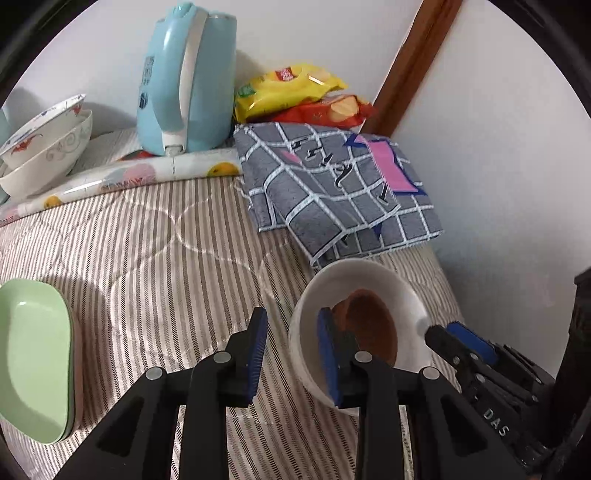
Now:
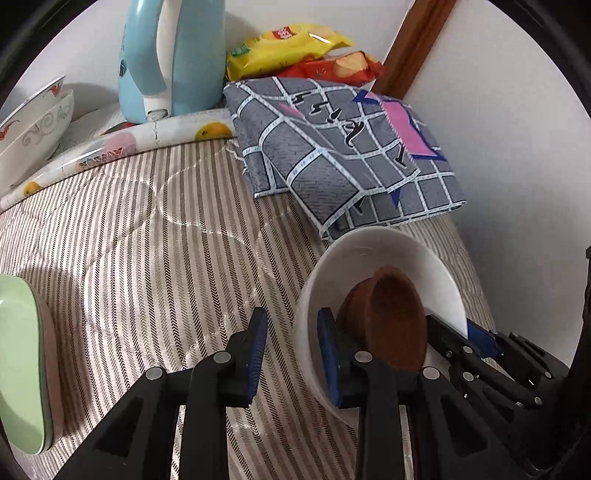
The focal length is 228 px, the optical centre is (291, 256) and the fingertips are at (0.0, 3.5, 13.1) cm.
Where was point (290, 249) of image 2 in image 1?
[287, 274]
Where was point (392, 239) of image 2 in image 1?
[370, 268]
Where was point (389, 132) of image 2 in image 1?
[374, 172]
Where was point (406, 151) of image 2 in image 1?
[388, 189]
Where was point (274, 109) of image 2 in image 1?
[276, 157]
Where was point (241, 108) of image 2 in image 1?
[249, 154]
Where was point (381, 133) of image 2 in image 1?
[367, 173]
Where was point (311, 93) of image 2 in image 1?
[307, 140]
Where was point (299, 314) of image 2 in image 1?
[294, 328]
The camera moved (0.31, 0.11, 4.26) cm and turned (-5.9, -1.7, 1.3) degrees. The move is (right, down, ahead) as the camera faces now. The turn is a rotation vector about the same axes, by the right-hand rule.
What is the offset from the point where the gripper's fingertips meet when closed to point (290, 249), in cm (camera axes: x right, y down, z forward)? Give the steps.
Same point in image 1: (287, 274)
Lens distortion: small
Without the rotation = (287, 274) rotated by (5.9, 1.7, -1.3) degrees = (294, 250)
Disparity in x = 294 - 290 = 4 px, too small to triangulate
Estimated depth ≈ 17.8 cm
Right of the camera = (x - centre x) × depth / focal length = (290 - 291) × 17.8 / 228 = -0.1 cm
Down from the camera = (y - centre y) × depth / focal length = (249 - 256) × 17.8 / 228 = -0.5 cm
From the fingertips = (right, down, depth) - fingertips = (-0.1, -0.5, 17.8) - (0.0, 3.5, 13.1) = (-0.1, -4.0, 4.7) cm
Between the fingers? no
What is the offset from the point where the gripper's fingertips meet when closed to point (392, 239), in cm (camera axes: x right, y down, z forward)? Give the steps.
Same point in image 1: (370, 268)
Lens distortion: too large to triangulate
Estimated depth ≈ 13.6 cm
Right of the camera ≈ 6.5 cm
Down from the camera ≈ -1.1 cm
From the fingertips = (right, down, depth) - fingertips = (6.5, -1.1, 13.6) - (0.0, 3.5, 13.1) = (6.5, -4.6, 0.5) cm
Between the fingers? no
